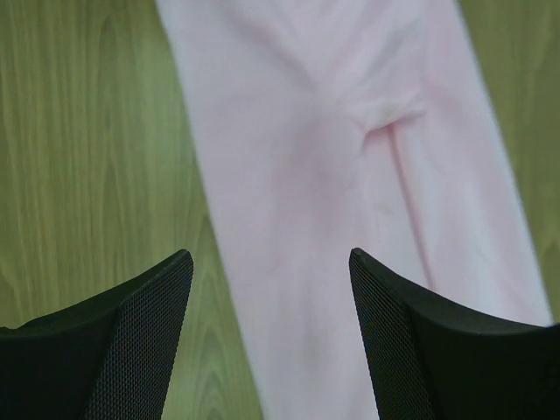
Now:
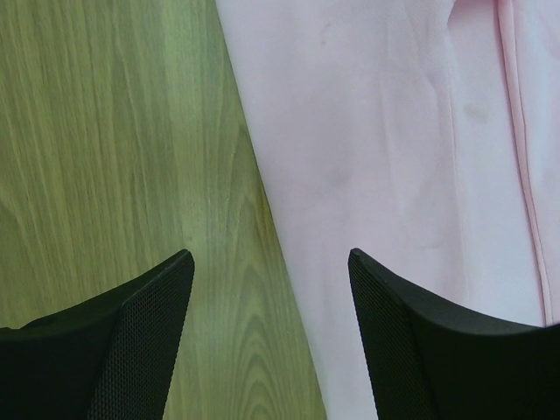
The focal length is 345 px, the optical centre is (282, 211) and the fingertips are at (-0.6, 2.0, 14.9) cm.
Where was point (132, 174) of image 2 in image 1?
[115, 252]
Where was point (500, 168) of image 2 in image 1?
[405, 247]
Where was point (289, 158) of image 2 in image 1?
[242, 241]
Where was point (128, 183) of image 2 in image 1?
[111, 259]
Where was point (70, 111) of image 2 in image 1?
[69, 203]
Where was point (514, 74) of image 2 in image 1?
[410, 183]
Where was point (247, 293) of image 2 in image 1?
[207, 353]
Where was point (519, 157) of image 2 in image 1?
[418, 240]
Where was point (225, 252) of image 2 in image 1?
[189, 317]
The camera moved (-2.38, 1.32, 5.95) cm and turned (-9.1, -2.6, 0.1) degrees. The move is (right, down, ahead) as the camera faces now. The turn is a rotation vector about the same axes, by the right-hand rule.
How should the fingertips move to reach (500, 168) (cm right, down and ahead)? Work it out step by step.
In image 1: (405, 247)
Lens distortion: small
With the camera's turn undone = (405, 247) rotated by (9.1, 2.6, -0.1) degrees = (422, 192)
Shift in x = 422 - 500 = -78 px
Pixels from centre = 422 - 282 = 140 px
Depth = (focal length * move right - pixels from centre * move ahead) / shift = (345 * (-2.38) - 140 * 5.95) / (-78) = (-821.1 - 833) / (-78) = -1654.1 / (-78) = 21.2 cm
Right of the camera ≈ 13.6 cm
Down from the camera ≈ -2.7 cm
From the fingertips = (right, down, depth) - fingertips = (13.6, -2.7, 21.2) - (-0.6, 2.0, 14.9) = (14.2, -4.7, 6.3) cm
Between the fingers? no
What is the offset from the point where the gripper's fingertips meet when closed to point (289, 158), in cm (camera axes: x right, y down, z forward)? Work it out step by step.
In image 1: (242, 241)
Lens distortion: small
With the camera's turn undone = (242, 241) rotated by (9.1, 2.6, -0.1) degrees = (258, 186)
Shift in x = 258 - 289 = -31 px
Pixels from centre = 258 - 282 = -24 px
Depth = (focal length * move right - pixels from centre * move ahead) / shift = (345 * (-2.38) - (-24) * 5.95) / (-31) = (-821.1 - (-142.8)) / (-31) = -678.3 / (-31) = 21.9 cm
Right of the camera = (x - centre x) * depth / focal length = (289 - 282) * 21.9 / 345 = 0.4 cm
Down from the camera = (y - centre y) * depth / focal length = (158 - 211) * 21.9 / 345 = -3.4 cm
From the fingertips = (right, down, depth) - fingertips = (0.4, -3.4, 21.9) - (-0.6, 2.0, 14.9) = (1.0, -5.4, 7.0) cm
Between the fingers? no
